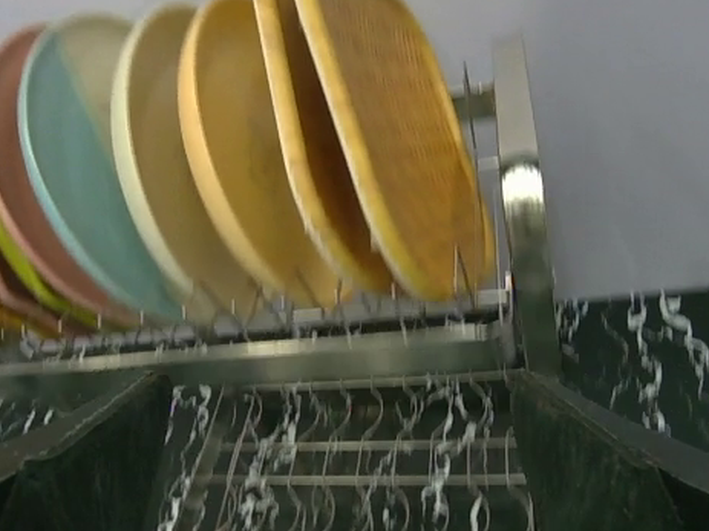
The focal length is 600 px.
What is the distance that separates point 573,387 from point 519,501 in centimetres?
14.9

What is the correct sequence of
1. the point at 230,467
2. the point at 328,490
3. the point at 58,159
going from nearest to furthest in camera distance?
the point at 58,159 → the point at 328,490 → the point at 230,467

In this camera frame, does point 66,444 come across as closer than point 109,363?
Yes

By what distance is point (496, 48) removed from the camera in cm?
39.4

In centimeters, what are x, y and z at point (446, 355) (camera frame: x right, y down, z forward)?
(4.5, 4.5, 29.6)

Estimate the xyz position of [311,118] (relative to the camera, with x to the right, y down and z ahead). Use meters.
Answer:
(-0.020, -0.068, 0.282)

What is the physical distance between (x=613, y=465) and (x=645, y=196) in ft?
2.06

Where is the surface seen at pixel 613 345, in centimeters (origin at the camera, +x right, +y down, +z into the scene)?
(30.1, 9.3, 69.5)

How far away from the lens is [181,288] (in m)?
0.34

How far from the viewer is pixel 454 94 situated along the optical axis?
1.536 ft

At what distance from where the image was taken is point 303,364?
0.31m

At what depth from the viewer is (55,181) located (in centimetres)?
31.7

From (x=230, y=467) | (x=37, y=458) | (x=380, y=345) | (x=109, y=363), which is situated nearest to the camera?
(x=37, y=458)

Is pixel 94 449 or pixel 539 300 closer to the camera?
pixel 94 449

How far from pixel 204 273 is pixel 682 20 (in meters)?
0.46

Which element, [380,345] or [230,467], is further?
[230,467]

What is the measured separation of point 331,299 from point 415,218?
97mm

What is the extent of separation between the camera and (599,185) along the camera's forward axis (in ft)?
2.12

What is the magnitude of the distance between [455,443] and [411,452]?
5.1cm

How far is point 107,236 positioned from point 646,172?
0.54m

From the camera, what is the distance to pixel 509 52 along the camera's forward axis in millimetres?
383

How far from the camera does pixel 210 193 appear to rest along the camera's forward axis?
298 mm

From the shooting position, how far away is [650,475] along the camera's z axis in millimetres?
83
